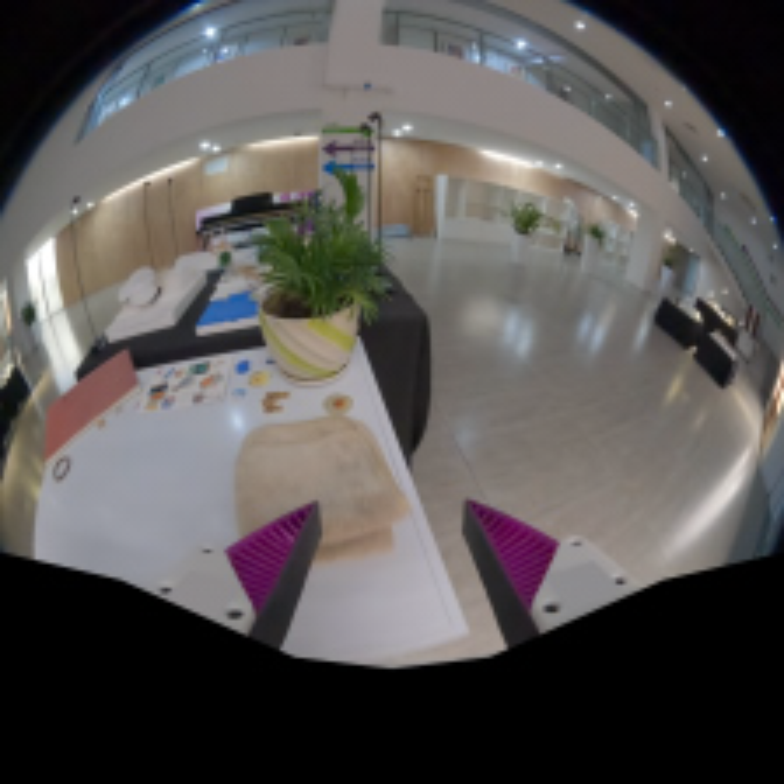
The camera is thirty-five centimetres above the work surface.
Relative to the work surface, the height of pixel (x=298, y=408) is zero centimetres.
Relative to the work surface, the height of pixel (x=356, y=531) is three centimetres.
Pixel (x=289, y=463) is four centimetres above the work surface.
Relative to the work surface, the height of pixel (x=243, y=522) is two centimetres.
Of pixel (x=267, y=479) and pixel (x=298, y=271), pixel (x=267, y=479) is lower.
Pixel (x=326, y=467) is four centimetres above the work surface.
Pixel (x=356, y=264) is twenty-two centimetres above the work surface.
